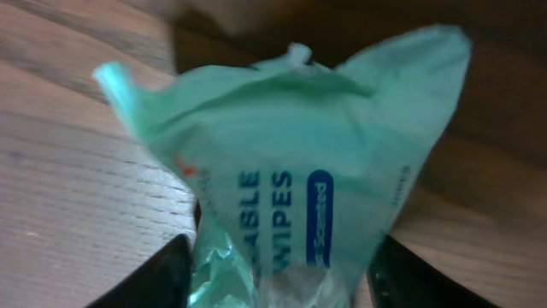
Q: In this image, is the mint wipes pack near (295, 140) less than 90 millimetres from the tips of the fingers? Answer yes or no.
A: Yes.
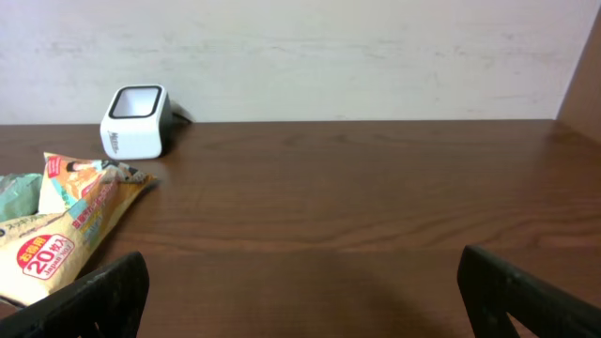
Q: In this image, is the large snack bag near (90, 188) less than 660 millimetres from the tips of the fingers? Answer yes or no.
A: Yes.
